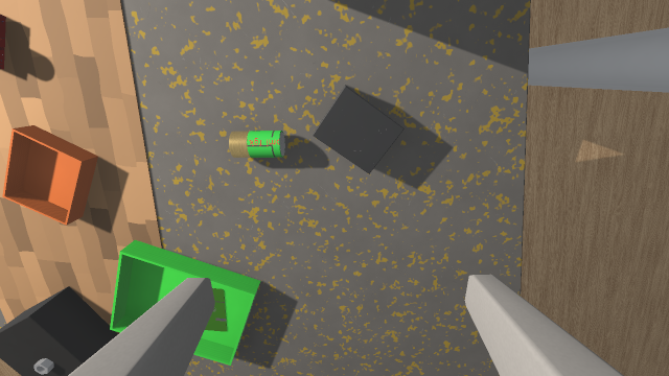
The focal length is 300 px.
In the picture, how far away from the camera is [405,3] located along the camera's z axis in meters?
0.327

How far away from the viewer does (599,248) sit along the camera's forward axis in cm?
136.4

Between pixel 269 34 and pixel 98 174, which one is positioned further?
pixel 98 174

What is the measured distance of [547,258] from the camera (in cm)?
139.4

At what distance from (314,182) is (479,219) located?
0.232m

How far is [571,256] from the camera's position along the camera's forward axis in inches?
54.51

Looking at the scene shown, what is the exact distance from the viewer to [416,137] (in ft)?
1.237

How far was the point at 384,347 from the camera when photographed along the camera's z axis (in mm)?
501

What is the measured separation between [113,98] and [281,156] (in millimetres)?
223

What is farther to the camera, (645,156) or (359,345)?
(645,156)

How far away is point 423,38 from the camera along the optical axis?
0.338 m

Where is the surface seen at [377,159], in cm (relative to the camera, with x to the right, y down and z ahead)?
(5.1, -3.4, 35.2)

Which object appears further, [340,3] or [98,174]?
[98,174]

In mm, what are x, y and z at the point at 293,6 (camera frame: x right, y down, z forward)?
(-46, -201, 332)

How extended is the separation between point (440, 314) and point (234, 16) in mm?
501

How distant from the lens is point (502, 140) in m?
0.374

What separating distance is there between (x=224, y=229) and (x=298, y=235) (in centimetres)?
10.8
